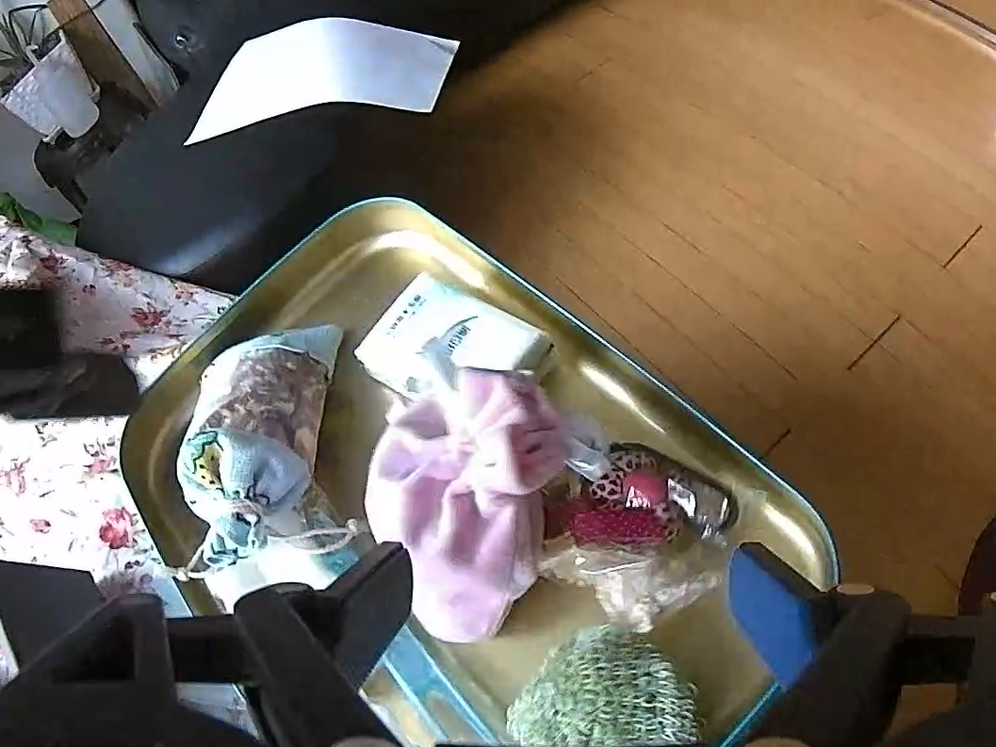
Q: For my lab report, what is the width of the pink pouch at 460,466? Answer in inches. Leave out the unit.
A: 2.3
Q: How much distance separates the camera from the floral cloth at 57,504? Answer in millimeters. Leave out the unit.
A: 293
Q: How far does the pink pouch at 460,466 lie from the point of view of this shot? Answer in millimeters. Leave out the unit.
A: 210
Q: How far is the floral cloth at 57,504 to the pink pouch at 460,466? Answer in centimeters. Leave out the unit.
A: 25.2
